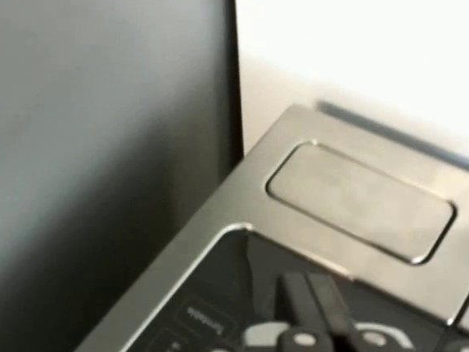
1. Which way would a fan aimed from the large rectangular steel button located at x=362, y=202 at the black keypad located at x=200, y=319 push the air, left or right as seen by the camera?
Left.
2. Using only one horizontal arrow key, which one, right or left, walks a crosshair from the black keypad located at x=200, y=319 onto the large rectangular steel button located at x=362, y=202?
Right.
3. Scanning the photo from top to bottom, which of the large rectangular steel button located at x=362, y=202 or the black keypad located at x=200, y=319 would you reach first?
The large rectangular steel button.
